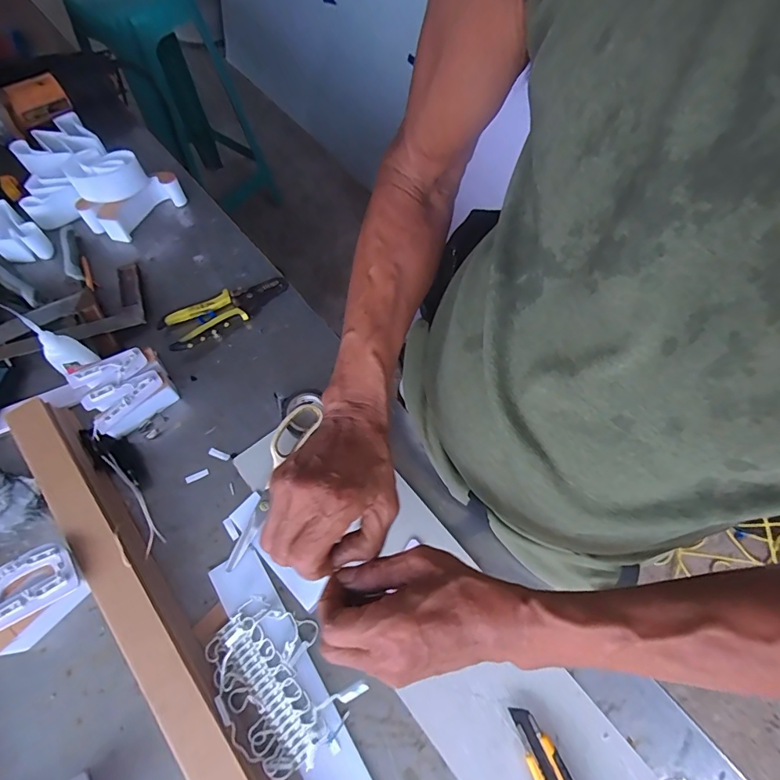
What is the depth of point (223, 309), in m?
0.587
